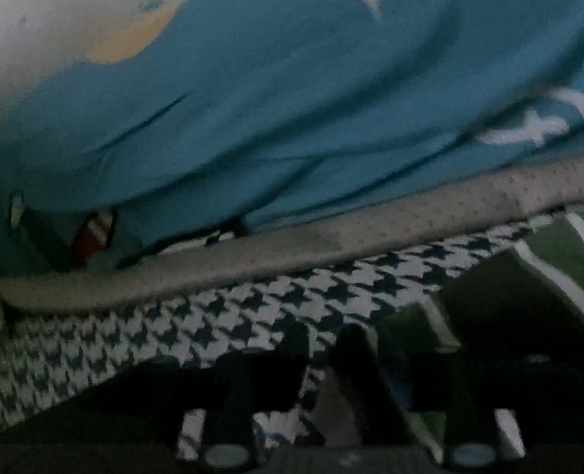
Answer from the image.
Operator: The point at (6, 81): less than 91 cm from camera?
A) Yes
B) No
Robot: A) Yes
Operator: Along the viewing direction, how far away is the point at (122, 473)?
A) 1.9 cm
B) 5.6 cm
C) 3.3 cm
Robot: B) 5.6 cm
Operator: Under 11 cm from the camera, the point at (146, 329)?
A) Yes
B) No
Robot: B) No
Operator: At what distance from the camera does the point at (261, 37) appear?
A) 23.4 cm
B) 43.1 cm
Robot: A) 23.4 cm
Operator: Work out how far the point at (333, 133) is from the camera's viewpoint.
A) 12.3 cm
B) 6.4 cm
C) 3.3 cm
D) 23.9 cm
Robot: D) 23.9 cm
